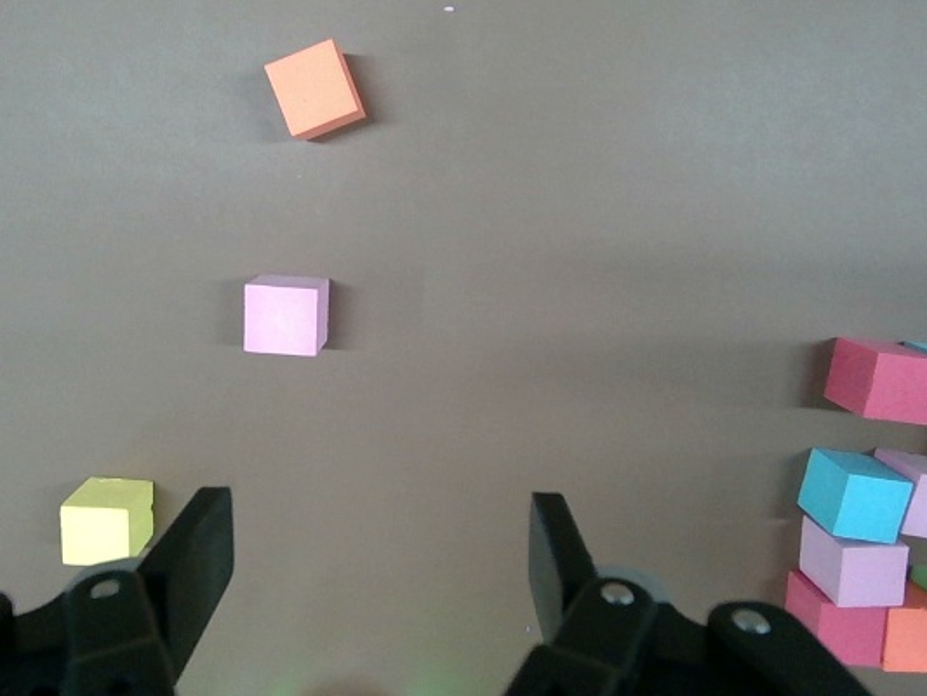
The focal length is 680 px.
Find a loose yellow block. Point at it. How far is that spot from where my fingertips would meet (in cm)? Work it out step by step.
Where the fingertips would meet: pixel (380, 540), depth ≈ 16.4 cm
Loose yellow block: pixel (106, 519), depth ≈ 62.0 cm
Ahead = object depth − fingertip depth = 62.0 − 16.4 = 45.6 cm
Right of the fingertips ≈ -28.2 cm
Down from the fingertips ≈ 15.4 cm
Distance = √(ahead² + right² + down²) = √(45.6² + (-28.2)² + 15.4²) = 55.8 cm
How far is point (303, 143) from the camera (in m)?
0.612
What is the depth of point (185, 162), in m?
0.615
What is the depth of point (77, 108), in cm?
60.8
